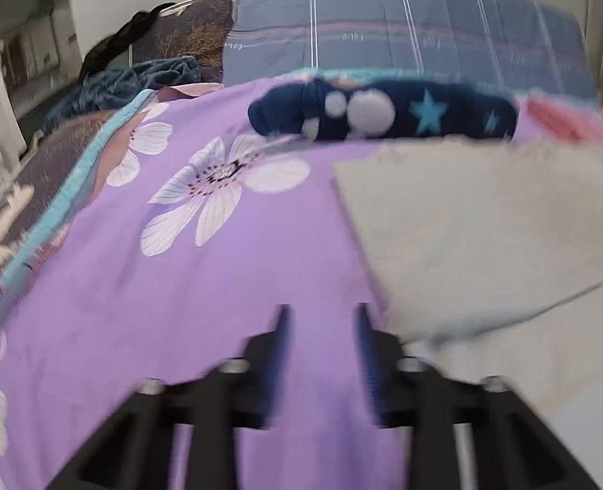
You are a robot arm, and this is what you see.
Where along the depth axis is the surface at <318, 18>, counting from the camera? 0.689 m.
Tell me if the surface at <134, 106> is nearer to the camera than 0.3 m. No.
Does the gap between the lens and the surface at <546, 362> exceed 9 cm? Yes.
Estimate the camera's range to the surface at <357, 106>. Approximately 0.329 m.
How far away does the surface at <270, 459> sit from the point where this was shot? Maybe 0.119 m.
